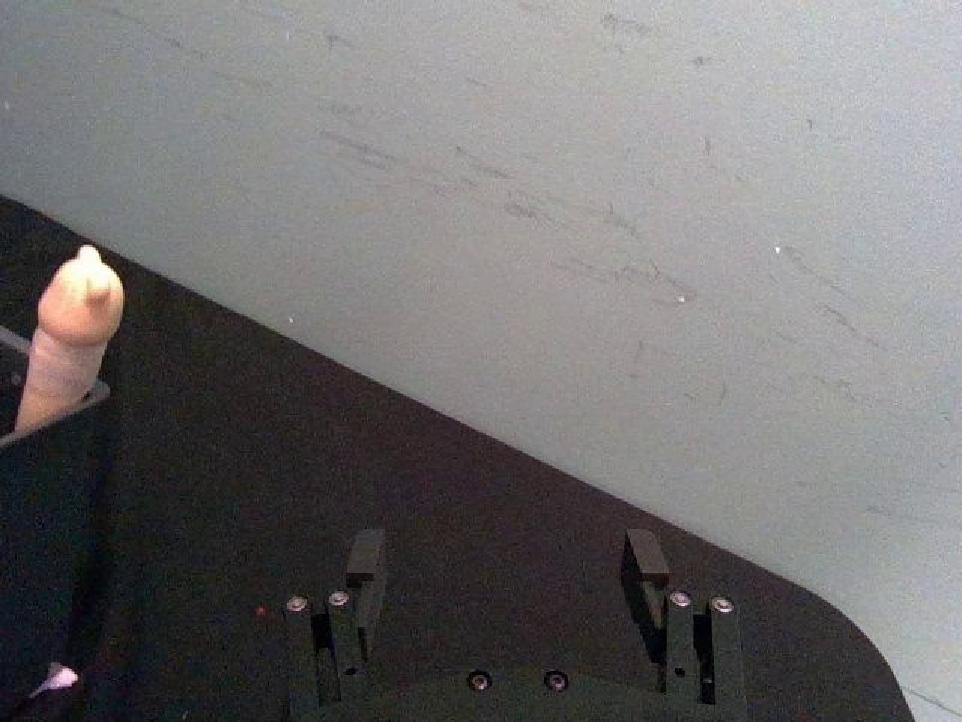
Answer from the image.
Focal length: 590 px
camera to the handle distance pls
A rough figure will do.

The camera is 6 inches from the handle.

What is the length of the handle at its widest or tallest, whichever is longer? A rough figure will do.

Around 2 inches, longest side.

